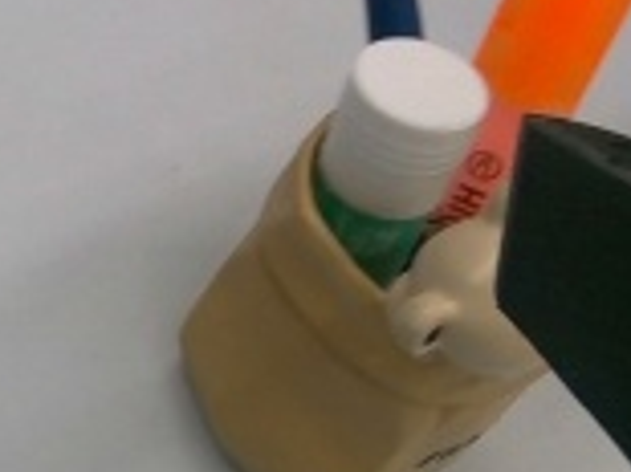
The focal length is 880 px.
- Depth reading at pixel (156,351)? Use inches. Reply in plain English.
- Roughly 9 inches.
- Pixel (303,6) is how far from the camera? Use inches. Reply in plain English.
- About 14 inches from the camera.
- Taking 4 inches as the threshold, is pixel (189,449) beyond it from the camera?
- yes
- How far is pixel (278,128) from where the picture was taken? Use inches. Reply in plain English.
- 12 inches, roughly.
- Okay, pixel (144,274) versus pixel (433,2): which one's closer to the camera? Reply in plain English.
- Should be pixel (144,274).
